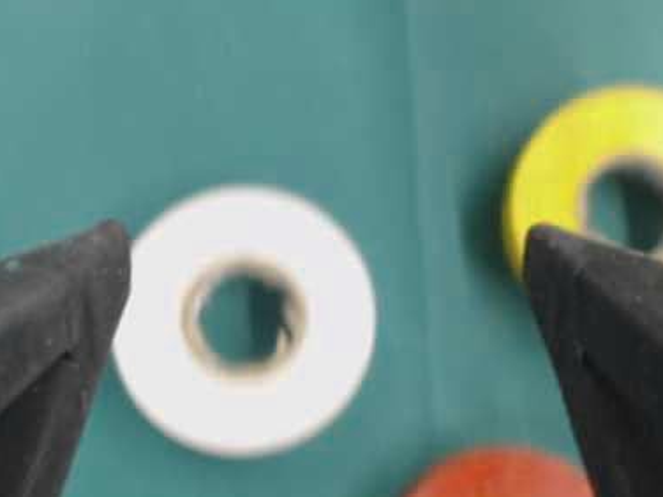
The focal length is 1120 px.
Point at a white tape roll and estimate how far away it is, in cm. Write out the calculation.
Pixel: (217, 406)
Endpoints: (222, 453), (274, 189)
Span in the image = √((274 - 222)² + (453 - 189)²) = 269 px
Real span ≈ 7.9 cm
Depth = focal length × real span / span in the image = 1120 × 7.9 / 269 = 32.9 cm
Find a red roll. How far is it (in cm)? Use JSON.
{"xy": [487, 492], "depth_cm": 32.4}
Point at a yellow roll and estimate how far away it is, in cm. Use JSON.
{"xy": [644, 131], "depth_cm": 34.0}
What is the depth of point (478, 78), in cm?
36.0
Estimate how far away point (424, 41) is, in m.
0.361
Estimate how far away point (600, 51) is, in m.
0.362
